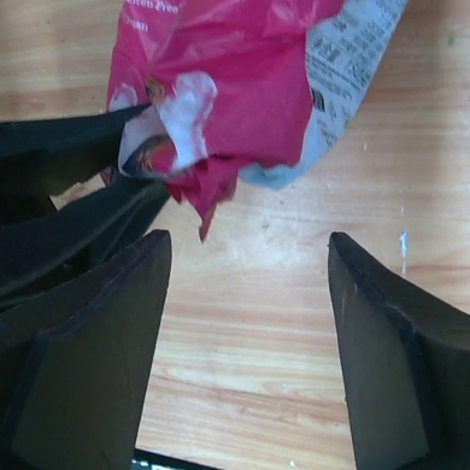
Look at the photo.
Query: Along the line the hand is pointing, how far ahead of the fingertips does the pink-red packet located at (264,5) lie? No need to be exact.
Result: 6 centimetres
